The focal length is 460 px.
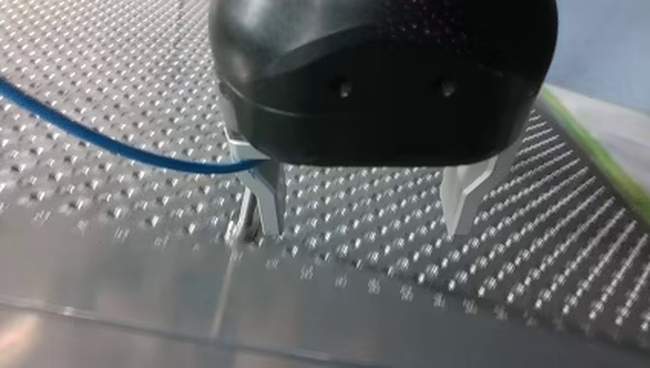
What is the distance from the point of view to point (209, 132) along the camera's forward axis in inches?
14.05

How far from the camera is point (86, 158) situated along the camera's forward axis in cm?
28.9

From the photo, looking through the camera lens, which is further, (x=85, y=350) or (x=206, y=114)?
(x=206, y=114)

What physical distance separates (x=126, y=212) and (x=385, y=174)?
0.667 ft

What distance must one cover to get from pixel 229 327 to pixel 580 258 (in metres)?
0.280

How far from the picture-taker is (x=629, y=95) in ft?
2.957

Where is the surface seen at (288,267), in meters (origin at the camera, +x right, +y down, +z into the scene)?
(-0.022, 0.041, 0.259)

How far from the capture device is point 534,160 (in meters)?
0.507

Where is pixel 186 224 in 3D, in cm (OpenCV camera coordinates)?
(-8.1, 1.7, 26.5)

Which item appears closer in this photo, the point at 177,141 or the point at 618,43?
the point at 177,141

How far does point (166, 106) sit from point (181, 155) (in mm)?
72

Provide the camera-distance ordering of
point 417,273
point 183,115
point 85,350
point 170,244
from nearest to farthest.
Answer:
point 85,350, point 170,244, point 417,273, point 183,115

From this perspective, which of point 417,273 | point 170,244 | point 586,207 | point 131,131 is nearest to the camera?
point 170,244

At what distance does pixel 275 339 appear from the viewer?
0.217 m

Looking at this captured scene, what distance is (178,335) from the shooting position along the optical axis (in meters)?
0.205

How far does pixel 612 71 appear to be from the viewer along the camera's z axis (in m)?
0.881

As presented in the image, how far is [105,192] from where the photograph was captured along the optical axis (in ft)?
0.877

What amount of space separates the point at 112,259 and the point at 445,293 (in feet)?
0.606

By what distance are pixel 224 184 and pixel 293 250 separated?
7.3 cm

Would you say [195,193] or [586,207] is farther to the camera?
[586,207]

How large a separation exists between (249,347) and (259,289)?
36 millimetres

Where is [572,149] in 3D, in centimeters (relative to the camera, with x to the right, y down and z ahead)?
(29.9, -5.5, 57.5)

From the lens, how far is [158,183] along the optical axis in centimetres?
28.8
